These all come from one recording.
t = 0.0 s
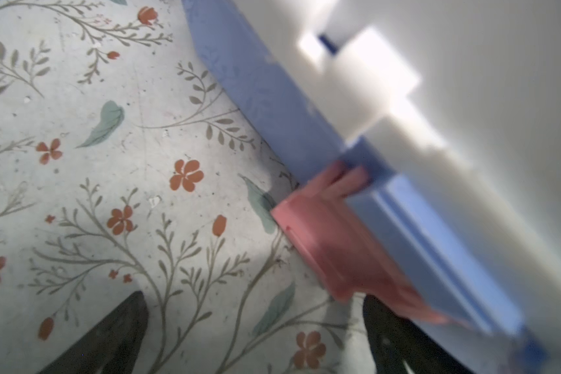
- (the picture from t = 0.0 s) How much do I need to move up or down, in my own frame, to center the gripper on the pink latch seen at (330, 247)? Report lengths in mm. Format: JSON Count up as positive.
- {"up_mm": 21}
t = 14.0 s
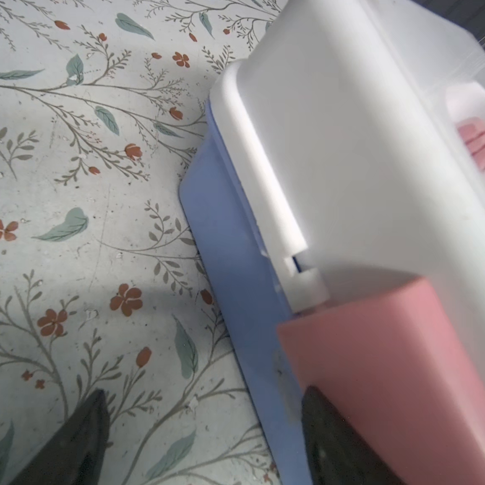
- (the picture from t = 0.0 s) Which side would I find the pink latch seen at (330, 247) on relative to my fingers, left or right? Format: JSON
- {"result": "right"}
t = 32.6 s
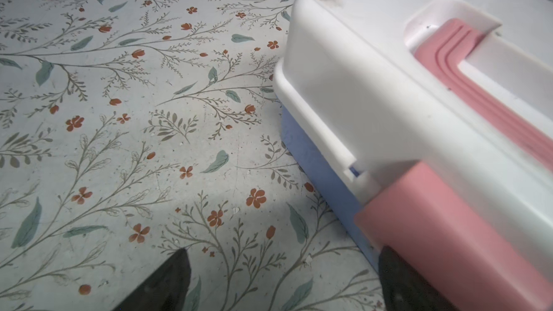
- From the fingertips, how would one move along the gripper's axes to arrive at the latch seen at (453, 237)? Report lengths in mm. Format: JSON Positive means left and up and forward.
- {"left_mm": -56, "up_mm": 30, "forward_mm": -14}
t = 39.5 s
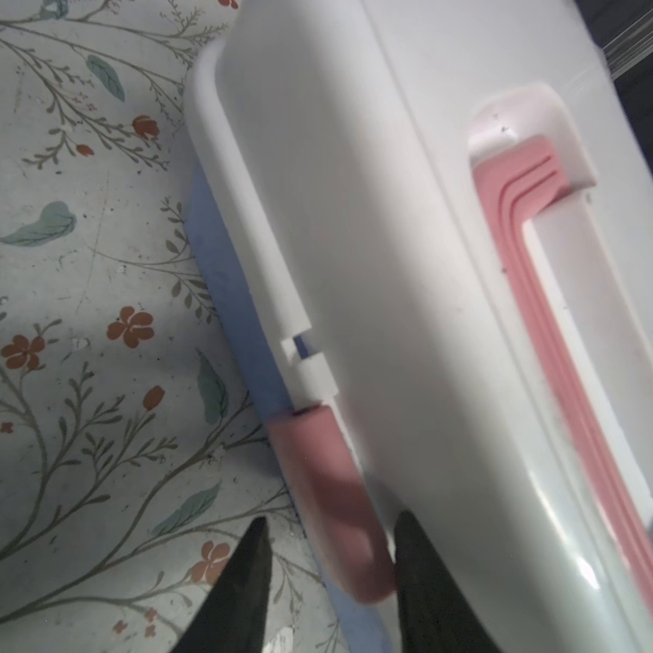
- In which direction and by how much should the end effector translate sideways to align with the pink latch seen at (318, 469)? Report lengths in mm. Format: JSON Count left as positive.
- {"left_mm": 3}
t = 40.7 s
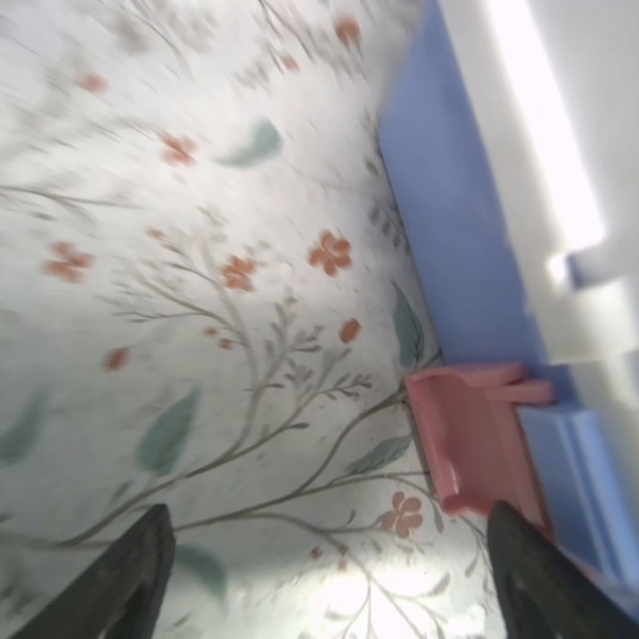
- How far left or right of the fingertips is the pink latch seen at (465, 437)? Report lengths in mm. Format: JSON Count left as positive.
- {"left_mm": -46}
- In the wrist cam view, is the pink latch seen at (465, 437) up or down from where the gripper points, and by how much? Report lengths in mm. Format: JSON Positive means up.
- {"up_mm": 2}
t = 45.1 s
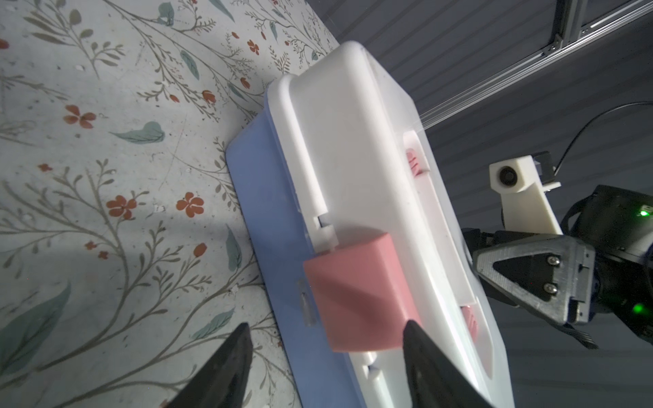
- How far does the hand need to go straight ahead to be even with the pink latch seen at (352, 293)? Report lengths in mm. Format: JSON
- {"result_mm": 21}
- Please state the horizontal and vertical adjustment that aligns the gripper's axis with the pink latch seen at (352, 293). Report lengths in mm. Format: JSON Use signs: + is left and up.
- {"left_mm": -14, "up_mm": 0}
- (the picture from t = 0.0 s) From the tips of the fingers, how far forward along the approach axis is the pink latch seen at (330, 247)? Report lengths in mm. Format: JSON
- {"result_mm": 10}
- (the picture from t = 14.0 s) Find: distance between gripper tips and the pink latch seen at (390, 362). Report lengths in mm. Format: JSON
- {"result_mm": 58}
